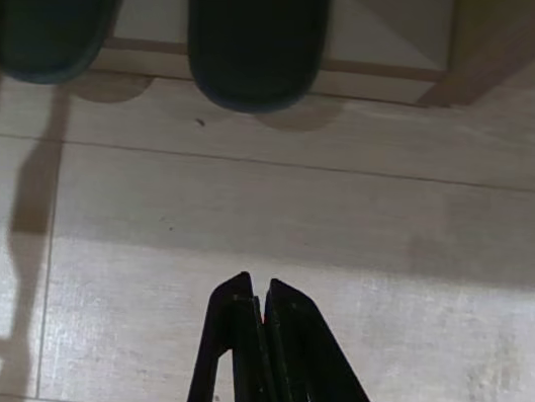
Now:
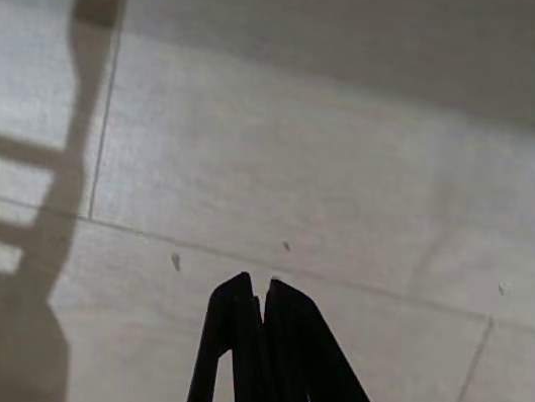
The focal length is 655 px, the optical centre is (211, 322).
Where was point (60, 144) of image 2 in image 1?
[6, 334]
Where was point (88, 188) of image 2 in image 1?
[34, 370]
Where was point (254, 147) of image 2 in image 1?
[176, 316]
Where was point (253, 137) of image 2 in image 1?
[174, 308]
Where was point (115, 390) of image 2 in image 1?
out of view
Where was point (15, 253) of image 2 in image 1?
out of view
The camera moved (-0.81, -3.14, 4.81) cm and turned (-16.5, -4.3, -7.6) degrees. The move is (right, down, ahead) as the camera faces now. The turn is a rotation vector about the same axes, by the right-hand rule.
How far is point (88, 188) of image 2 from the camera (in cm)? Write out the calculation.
Same point in image 1: (34, 370)
Lens distortion: small
Corrected for the turn = (34, 370) rotated by (16.5, 4.3, 7.6) degrees = (90, 159)
Parallax in y = 159 - 188 = -29 px
Pixels from centre = 159 - 322 = -163 px
Depth = (focal length × move down - pixels from centre × move ahead) / parallax = (655 × (-3.14) - (-163) × 4.81) / (-29) = (-2056.7 - (-784.03)) / (-29) = -1272.67 / (-29) = 43.9 cm
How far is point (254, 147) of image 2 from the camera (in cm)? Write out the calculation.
Same point in image 1: (176, 316)
Lens distortion: small
Corrected for the turn = (176, 316) rotated by (16.5, 4.3, 7.6) degrees = (239, 121)
Parallax in y = 121 - 147 = -26 px
Pixels from centre = 121 - 322 = -201 px
Depth = (focal length × move down - pixels from centre × move ahead) / parallax = (655 × (-3.14) - (-201) × 4.81) / (-26) = (-2056.7 - (-966.81)) / (-26) = -1089.89 / (-26) = 41.9 cm
